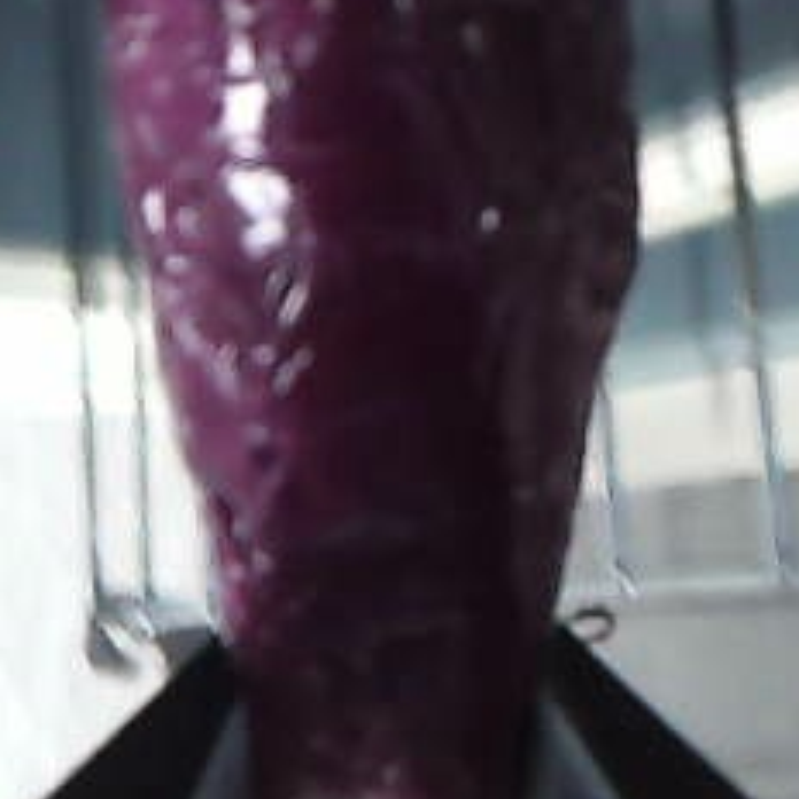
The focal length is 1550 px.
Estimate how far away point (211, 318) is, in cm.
9.9
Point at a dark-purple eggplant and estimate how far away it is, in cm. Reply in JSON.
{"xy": [356, 235], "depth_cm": 9.4}
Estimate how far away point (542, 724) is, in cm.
11.4
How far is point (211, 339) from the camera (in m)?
0.100
